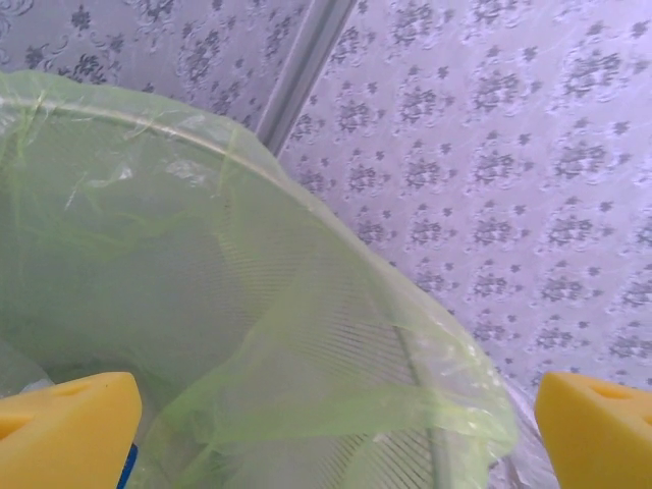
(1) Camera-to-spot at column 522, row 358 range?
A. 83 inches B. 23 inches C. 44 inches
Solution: B
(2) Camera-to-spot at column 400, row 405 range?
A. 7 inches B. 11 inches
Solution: A
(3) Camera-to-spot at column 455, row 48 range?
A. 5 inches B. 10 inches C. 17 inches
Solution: C
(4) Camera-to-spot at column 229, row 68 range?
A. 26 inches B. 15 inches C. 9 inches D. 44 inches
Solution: B
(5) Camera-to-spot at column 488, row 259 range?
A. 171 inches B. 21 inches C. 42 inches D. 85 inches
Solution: B
